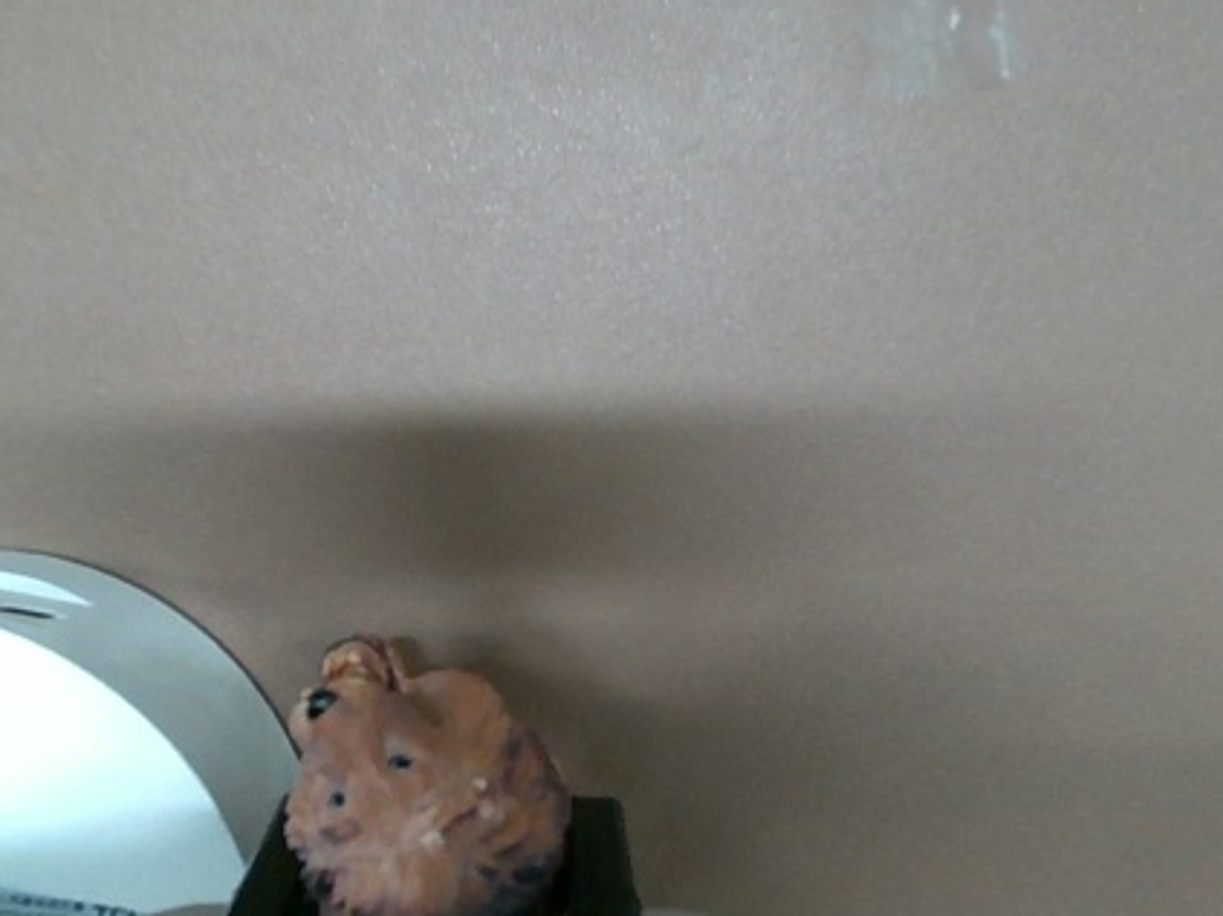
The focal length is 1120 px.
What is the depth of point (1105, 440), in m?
0.192
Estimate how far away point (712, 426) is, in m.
0.193
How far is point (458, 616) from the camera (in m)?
0.198
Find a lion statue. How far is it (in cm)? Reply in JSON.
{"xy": [426, 827], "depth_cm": 13.0}
